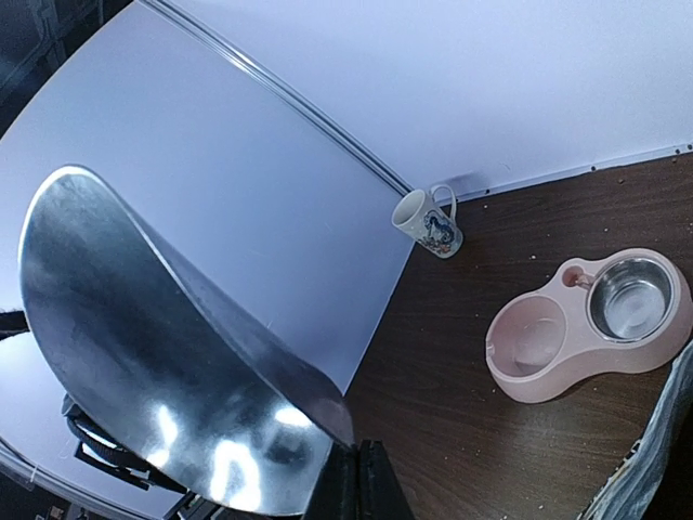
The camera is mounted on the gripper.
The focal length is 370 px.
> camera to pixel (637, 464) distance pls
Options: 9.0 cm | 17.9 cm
9.0 cm
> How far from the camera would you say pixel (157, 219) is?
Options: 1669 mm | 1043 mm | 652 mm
652 mm
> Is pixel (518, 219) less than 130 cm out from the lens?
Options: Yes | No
Yes
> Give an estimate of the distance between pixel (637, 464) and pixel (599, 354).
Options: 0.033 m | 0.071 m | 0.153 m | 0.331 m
0.331 m
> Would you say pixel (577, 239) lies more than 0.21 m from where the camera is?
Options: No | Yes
Yes
